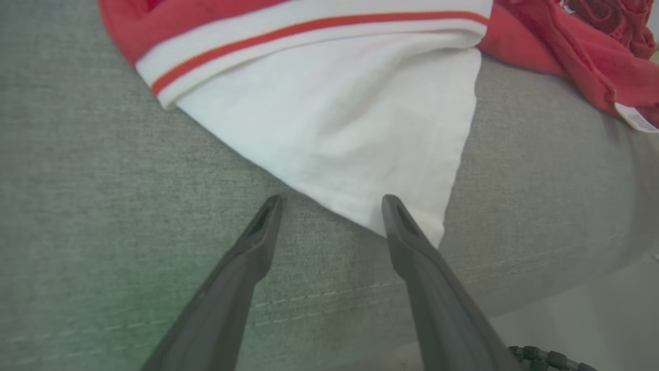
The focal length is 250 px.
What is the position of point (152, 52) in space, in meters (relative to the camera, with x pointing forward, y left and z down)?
(0.088, 0.065, -0.053)

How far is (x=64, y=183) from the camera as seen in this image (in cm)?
8.2

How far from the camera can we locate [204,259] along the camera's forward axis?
9.9cm

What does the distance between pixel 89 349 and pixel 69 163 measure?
0.067 metres

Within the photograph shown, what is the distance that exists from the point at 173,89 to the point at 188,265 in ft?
0.222

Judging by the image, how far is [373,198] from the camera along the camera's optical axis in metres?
0.119

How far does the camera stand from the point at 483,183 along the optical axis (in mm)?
155

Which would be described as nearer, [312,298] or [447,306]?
[447,306]

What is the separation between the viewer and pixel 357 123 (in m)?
0.111

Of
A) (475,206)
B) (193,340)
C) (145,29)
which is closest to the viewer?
(193,340)

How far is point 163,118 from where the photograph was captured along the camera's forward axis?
0.312ft

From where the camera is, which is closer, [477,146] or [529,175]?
[477,146]

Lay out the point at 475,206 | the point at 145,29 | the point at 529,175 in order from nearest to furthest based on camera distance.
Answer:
the point at 145,29 → the point at 475,206 → the point at 529,175

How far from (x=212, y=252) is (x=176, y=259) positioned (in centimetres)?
1.3

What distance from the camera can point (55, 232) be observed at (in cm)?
8.1

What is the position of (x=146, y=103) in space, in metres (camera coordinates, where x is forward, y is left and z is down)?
(0.093, 0.071, -0.036)

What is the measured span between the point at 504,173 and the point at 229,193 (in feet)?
0.564

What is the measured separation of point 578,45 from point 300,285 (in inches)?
9.75

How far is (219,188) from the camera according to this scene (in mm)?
100

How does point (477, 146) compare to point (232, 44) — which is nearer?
point (232, 44)

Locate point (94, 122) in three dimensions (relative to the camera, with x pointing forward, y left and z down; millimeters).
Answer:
(86, 86, -27)

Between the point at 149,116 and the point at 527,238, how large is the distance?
233 millimetres

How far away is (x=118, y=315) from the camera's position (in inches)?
3.43
